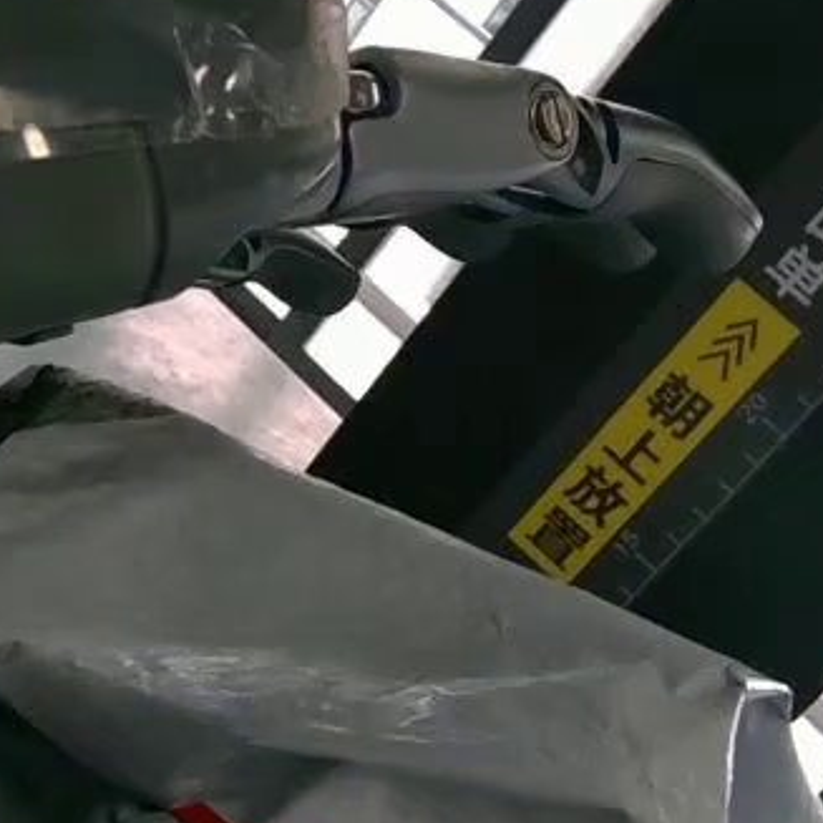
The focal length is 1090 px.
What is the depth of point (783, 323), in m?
0.241
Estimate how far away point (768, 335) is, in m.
0.242
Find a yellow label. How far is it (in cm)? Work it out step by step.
Position in the image: (738, 341)
Opposite edges: (621, 406), (683, 462)
Span in the image = √((683 − 621)² + (462 − 406)²) = 84 px
Real span ≈ 1.9 cm
Distance = focal length × real span ÷ span in the image = 1090 × 1.9 ÷ 84 = 24.7 cm
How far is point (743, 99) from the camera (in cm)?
24.0
